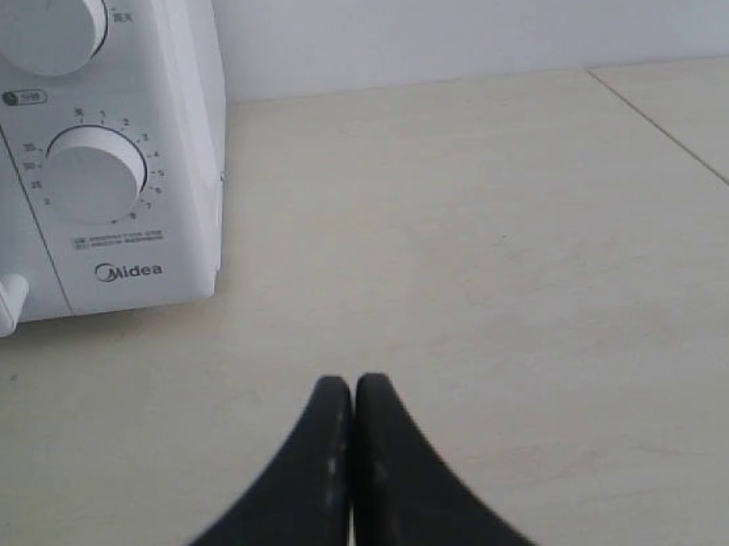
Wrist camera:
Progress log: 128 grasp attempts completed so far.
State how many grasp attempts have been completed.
128 grasp attempts
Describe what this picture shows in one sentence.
A white Midea microwave with round dials sits at the left on a pale, light wood-coloured surface, with the dark tips of a gripper at the bottom.
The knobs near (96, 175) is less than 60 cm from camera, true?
Yes
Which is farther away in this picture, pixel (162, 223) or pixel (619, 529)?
pixel (162, 223)
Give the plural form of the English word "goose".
Geese
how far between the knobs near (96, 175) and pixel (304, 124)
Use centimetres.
Straight line: 33.4 cm.
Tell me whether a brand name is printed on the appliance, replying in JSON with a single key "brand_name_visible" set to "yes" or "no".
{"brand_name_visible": "yes"}
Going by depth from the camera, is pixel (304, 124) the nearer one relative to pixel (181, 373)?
No
